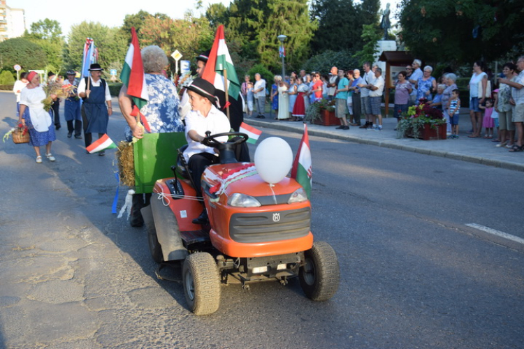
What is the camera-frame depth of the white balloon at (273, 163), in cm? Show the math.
Edge pixels: (272, 136), (272, 184)
Actual size parallel to the image plane: about 34.2 cm
Size in pixels = 184 - 136 = 48 px
Focal length: about 510 px
Distance from the camera = focal length * actual size / size in pixels = 510 * 34.2 / 48 = 363.4 cm
